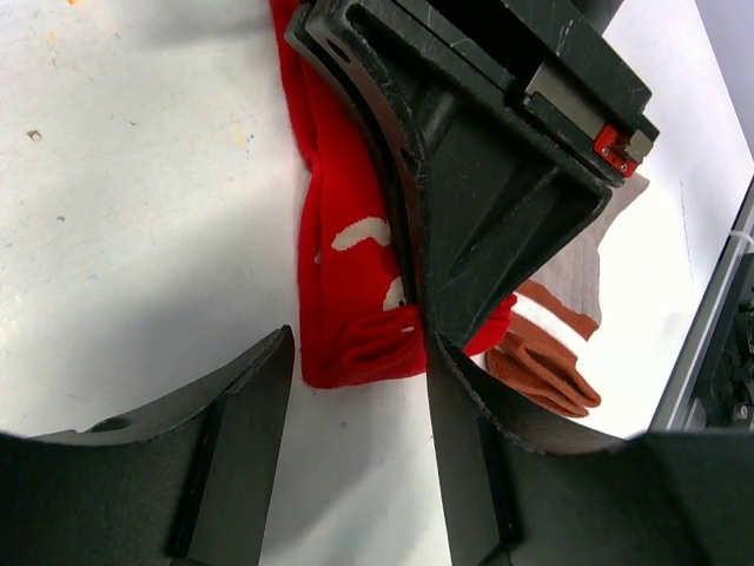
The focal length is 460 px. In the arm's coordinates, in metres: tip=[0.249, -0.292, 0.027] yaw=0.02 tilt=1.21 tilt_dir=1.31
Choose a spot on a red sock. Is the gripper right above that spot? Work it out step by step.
Red sock: at (362, 336)
Spot straight below the gripper: (343, 342)
Offset right in the image: about 0.006 m
Offset up in the image: about 0.003 m
Image right, in the arm's axes = (cos(yaw), sin(yaw)) = (cos(0.02), sin(0.02)) = (1.000, 0.020)
Image up, in the arm's axes = (-sin(yaw), cos(yaw)) = (-0.020, 1.000)
Move = offset right * image right + offset up * image up = 0.006 * (1.000, 0.020) + 0.003 * (-0.020, 1.000) = (0.006, 0.003) m
Goal = tip + move = (0.249, -0.292) + (0.006, 0.003) = (0.255, -0.289) m
Length of the move = sqrt(0.006^2 + 0.003^2) = 0.007 m
Lined up (within 0.02 m)? 0.007 < 0.02, so yes
